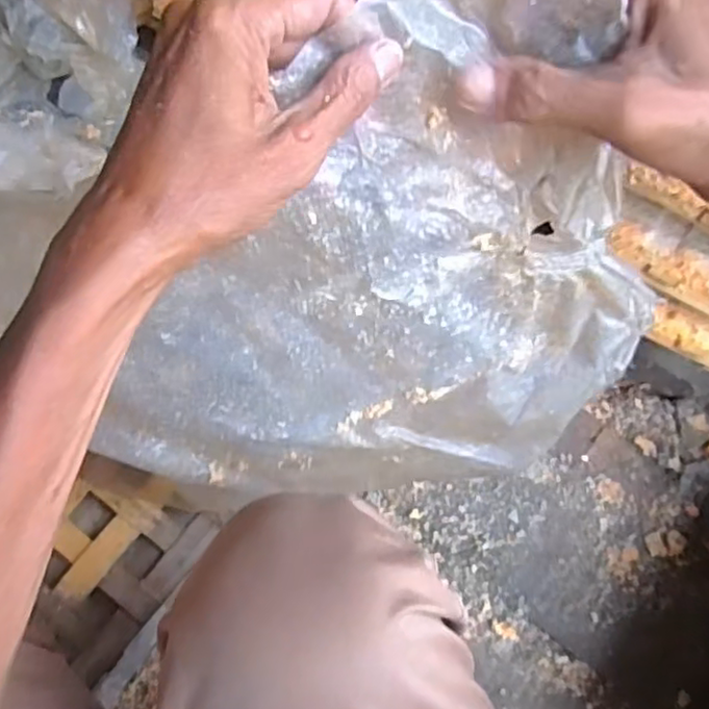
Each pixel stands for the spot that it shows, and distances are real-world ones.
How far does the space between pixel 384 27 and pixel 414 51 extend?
0.054ft

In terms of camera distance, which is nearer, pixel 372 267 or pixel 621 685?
pixel 372 267

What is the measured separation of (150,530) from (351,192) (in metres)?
0.45

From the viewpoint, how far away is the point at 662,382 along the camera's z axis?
899 millimetres

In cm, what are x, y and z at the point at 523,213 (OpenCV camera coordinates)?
(8.2, -7.0, 35.1)

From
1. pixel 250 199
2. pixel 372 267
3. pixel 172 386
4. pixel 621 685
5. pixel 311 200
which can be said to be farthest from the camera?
pixel 621 685

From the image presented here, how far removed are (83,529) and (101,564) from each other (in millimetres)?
48

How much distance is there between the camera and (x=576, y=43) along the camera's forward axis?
287 mm

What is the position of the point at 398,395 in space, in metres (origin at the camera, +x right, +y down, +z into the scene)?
(0.028, 0.029, 0.483)

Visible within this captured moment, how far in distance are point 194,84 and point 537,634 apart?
718 millimetres

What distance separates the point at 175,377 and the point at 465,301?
204mm

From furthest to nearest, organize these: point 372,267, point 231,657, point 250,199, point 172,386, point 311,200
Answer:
point 172,386, point 372,267, point 311,200, point 250,199, point 231,657

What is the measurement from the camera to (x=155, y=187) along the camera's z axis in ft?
0.82

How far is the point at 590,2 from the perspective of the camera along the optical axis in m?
0.28

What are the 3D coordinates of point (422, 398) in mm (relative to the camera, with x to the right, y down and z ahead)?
(44, 31, 478)

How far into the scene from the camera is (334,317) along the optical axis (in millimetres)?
416

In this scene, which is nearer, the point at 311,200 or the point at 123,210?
the point at 123,210

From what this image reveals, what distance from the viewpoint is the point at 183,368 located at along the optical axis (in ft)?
1.50

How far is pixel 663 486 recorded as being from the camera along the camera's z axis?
85.7 cm

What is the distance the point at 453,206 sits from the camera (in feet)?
1.11

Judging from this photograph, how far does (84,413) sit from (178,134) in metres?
0.12

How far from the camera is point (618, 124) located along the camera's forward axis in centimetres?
26.6
